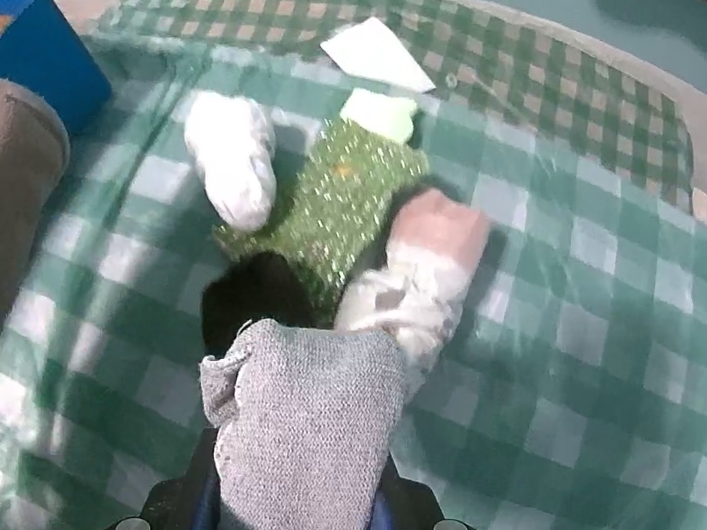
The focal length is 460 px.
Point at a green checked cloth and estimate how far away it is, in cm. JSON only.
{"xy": [607, 403], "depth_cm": 21.9}
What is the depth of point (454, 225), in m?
0.212
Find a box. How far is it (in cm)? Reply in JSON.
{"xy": [13, 35], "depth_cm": 19.8}
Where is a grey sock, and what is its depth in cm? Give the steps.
Pixel: (303, 410)
Endpoints: (214, 451), (381, 468)
Size in pixels = sqrt((381 - 214)^2 + (468 - 451)^2) = 168 px
Physical size ≈ 3.5 cm
Depth = focal length * physical size / size in pixels = 460 * 3.5 / 168 = 9.6 cm
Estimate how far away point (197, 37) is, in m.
0.736
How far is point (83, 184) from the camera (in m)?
0.289
